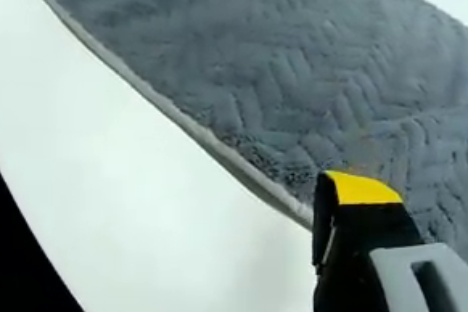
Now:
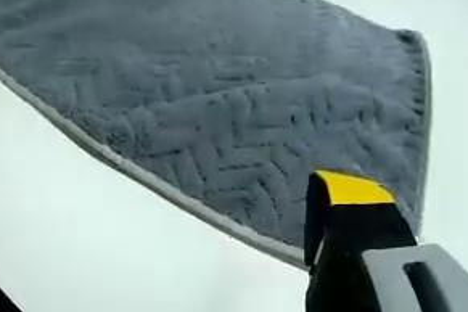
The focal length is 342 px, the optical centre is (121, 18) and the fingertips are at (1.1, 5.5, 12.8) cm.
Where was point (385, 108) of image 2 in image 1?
out of view
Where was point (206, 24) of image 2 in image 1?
[356, 35]
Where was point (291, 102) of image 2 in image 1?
[452, 135]
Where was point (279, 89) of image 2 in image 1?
[439, 119]
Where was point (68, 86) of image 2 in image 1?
[225, 97]
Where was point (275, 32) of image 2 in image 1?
[417, 51]
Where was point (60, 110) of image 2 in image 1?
[209, 122]
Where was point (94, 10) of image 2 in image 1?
[233, 4]
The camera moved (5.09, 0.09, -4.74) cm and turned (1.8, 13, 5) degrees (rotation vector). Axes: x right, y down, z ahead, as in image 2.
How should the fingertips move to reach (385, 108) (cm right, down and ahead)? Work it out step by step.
In image 1: out of view, so can't triangulate
Estimated depth ≈ 18.9 cm
Right of the camera ≈ 19.3 cm
Down from the camera ≈ 6.6 cm
Offset = (right, down, depth) − fingertips = (19.3, 6.6, 18.9) − (1.1, 5.5, 12.8) = (18.2, 1.1, 6.1) cm
Is that point where the fingertips would close? no
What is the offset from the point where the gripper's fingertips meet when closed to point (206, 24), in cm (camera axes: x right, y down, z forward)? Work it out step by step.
In image 1: (356, 35)
Lens distortion: too large to triangulate
Estimated depth ≈ 29.6 cm
Right of the camera = (x − centre x) × depth ÷ focal length = (206 − 121) × 29.6 ÷ 342 = 7.4 cm
Down from the camera = (y − centre y) × depth ÷ focal length = (24 − 18) × 29.6 ÷ 342 = 0.5 cm
Offset = (right, down, depth) − fingertips = (7.4, 0.5, 29.6) − (1.1, 5.5, 12.8) = (6.3, -5.0, 16.8) cm
Is that point where the fingertips would close? no
